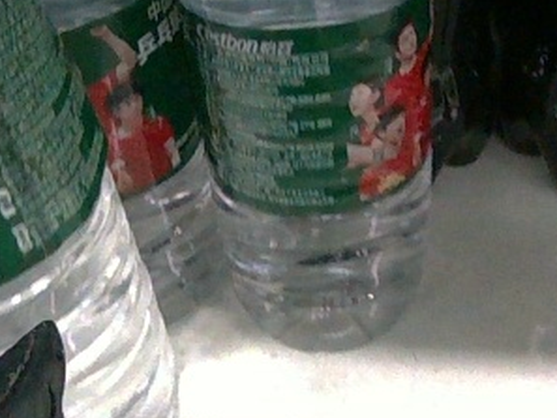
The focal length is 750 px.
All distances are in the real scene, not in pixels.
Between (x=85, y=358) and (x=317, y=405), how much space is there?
8.4 cm

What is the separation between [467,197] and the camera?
0.908 ft

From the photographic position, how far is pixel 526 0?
0.24m

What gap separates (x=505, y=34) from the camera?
0.835 feet

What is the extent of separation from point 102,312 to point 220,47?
63mm

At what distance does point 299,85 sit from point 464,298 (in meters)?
0.11

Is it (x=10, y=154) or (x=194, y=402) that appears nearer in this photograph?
(x=10, y=154)

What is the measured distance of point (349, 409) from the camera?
0.716 feet

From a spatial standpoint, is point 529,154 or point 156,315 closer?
point 156,315

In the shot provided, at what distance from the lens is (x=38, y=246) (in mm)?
135

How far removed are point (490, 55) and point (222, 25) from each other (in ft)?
0.42

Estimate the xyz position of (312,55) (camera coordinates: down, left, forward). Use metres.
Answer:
(-0.034, -0.007, 0.163)

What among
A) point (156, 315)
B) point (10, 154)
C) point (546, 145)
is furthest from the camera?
point (546, 145)

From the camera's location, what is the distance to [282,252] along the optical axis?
0.679ft

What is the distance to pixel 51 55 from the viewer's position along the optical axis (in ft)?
0.42

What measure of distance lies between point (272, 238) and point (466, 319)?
0.245 feet

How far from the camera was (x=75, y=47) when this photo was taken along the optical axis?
0.17m

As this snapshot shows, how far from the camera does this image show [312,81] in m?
0.17

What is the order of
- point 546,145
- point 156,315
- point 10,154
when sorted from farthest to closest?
point 546,145 → point 156,315 → point 10,154

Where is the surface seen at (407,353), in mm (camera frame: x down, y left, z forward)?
(44, -40, 230)

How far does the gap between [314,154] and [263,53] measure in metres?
0.03

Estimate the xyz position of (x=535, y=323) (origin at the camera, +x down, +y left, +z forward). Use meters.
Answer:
(0.036, -0.080, 0.234)
